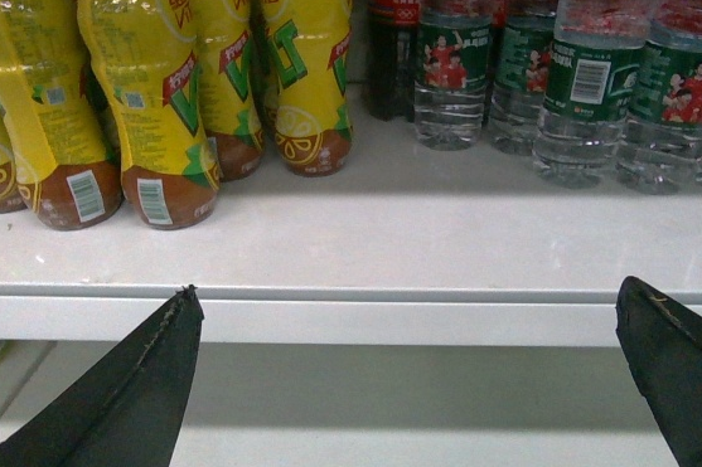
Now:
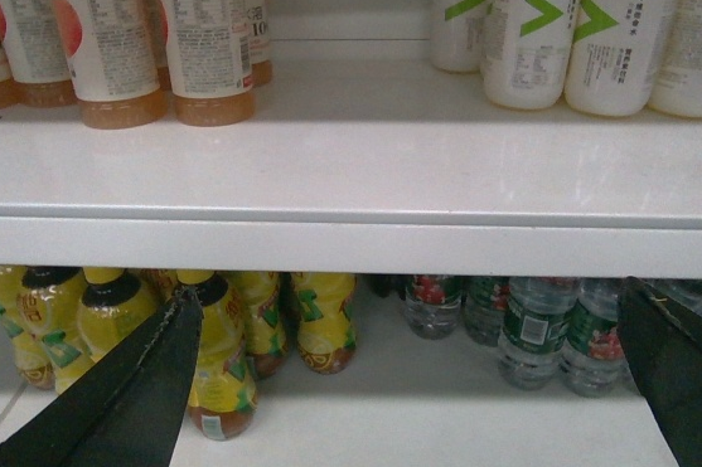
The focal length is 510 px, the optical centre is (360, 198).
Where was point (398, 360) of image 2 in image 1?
[406, 166]
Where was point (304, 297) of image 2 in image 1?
[280, 39]
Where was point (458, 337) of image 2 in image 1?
[481, 149]
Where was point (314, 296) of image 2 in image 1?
[294, 34]
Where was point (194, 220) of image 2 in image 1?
out of view
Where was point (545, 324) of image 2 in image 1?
[605, 67]
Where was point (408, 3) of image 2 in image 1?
out of view
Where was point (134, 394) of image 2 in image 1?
on the gripper
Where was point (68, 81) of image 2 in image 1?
out of view
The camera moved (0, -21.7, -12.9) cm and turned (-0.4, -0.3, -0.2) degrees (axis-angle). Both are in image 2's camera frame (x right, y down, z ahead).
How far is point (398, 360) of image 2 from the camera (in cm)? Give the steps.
In image 1: (406, 166)
Lens distortion: small
Corrected for the turn = (406, 166) rotated by (0.4, 0.3, 0.2) degrees = (409, 163)
Parallax in y = 163 - 360 = -197 px
Pixels from centre = 163 - 198 = -35 px
Depth = (focal length · move down - pixels from centre · move ahead) / parallax = (510 · (-21.7) - (-35) · (-12.9)) / (-197) = (-11067 - 451.5) / (-197) = -11518.5 / (-197) = 58.5 cm
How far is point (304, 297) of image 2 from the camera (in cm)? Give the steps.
In image 1: (280, 39)
Lens distortion: small
Corrected for the turn = (280, 39) rotated by (0.4, 0.3, 0.2) degrees = (283, 35)
Parallax in y = 35 - 297 = -262 px
Pixels from centre = 35 - 198 = -163 px
Depth = (focal length · move down - pixels from centre · move ahead) / parallax = (510 · (-21.7) - (-163) · (-12.9)) / (-262) = (-11067 - 2102.7) / (-262) = -13169.7 / (-262) = 50.3 cm
